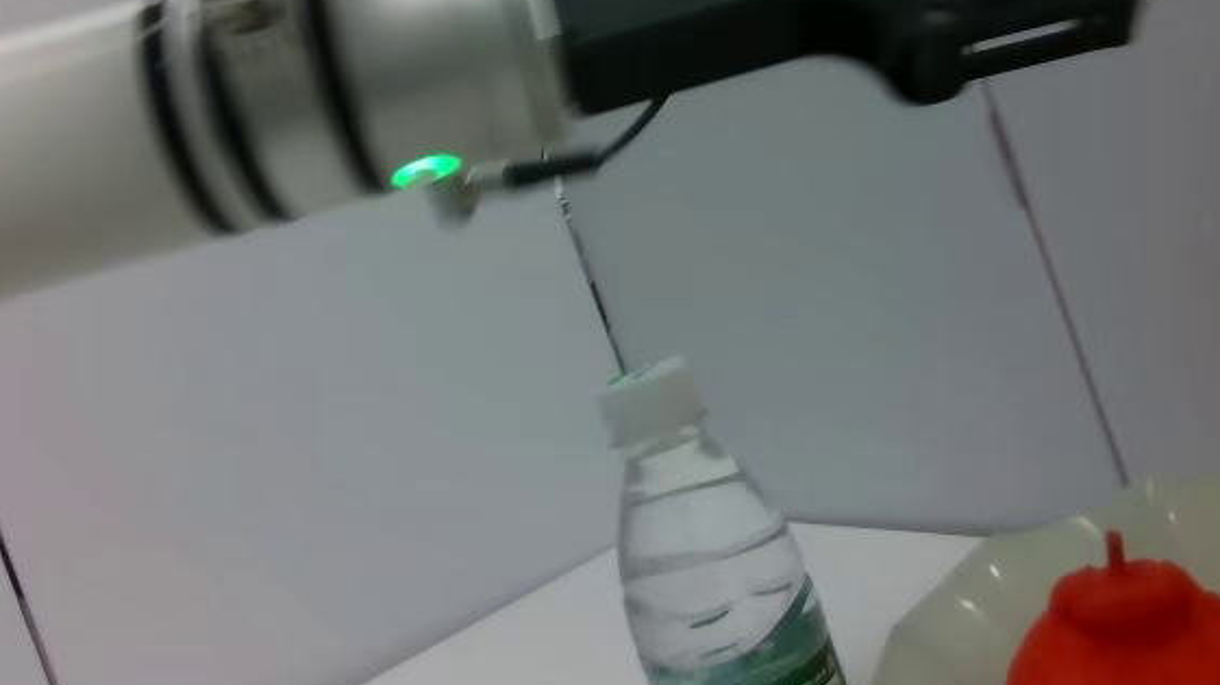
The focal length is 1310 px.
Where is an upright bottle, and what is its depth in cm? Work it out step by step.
Position in the image: (716, 564)
Endpoints: (621, 584), (788, 528)
Apparent size = √((788 − 621)² + (584 − 528)²) = 176 px
Real size ≈ 5.6 cm
Depth = focal length × real size / apparent size = 1310 × 5.6 / 176 = 41.7 cm
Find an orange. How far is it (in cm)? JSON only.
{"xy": [1147, 653], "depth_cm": 39.6}
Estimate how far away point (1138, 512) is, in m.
0.510
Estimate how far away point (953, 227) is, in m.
0.647
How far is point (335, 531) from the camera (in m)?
0.841
